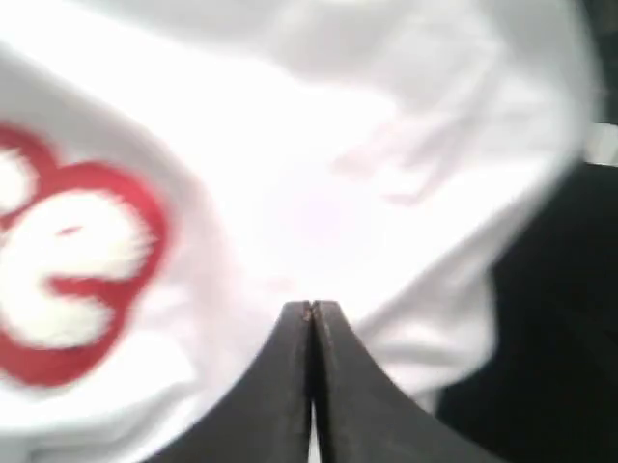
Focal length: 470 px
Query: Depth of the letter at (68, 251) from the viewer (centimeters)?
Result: ~15.6 cm.
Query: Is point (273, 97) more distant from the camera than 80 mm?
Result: Yes.
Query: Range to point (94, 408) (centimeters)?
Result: ~16.1 cm.
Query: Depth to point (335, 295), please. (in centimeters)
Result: ~16.5 cm.
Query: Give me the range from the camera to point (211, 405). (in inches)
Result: ~6.5 in.
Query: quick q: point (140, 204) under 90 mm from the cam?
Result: No.
